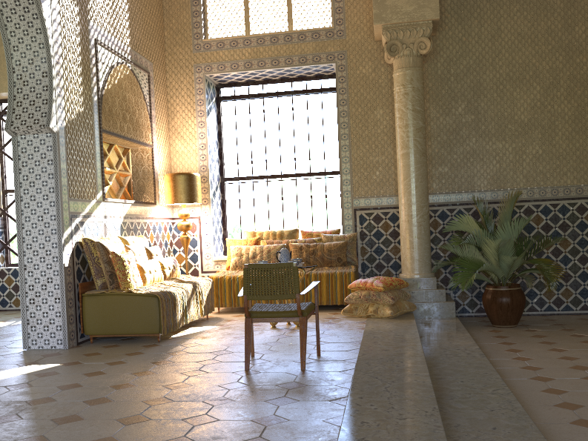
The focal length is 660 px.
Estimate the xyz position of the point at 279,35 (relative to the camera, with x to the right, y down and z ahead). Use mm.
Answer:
(-315, -3888, 13925)

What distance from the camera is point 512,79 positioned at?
13.2 metres

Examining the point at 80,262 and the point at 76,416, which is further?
the point at 80,262

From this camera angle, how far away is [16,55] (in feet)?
30.6

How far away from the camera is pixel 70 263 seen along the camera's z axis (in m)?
9.54

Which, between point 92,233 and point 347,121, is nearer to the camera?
point 92,233

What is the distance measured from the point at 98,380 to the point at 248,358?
5.47ft

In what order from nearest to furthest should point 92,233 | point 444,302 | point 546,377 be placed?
point 546,377 → point 92,233 → point 444,302

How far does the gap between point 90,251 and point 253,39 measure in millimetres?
6363

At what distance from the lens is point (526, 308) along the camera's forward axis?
13171mm

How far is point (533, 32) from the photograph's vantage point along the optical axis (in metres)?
13.2

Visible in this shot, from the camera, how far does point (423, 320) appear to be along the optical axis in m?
11.9

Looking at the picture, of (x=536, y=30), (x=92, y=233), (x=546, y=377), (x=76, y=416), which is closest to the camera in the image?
(x=76, y=416)

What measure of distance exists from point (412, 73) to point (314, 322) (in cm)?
518

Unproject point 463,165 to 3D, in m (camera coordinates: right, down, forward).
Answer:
(3.41, -1.10, 13.36)

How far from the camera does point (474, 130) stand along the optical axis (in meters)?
13.3

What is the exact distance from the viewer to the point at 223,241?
15.0 meters

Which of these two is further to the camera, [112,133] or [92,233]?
[112,133]

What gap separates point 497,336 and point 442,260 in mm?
2723

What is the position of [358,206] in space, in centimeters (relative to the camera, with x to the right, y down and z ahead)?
(133, -29, 1366)

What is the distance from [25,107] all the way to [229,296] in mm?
5241

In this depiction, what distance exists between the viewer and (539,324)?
12.1 meters

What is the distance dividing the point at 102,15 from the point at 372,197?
20.4 feet
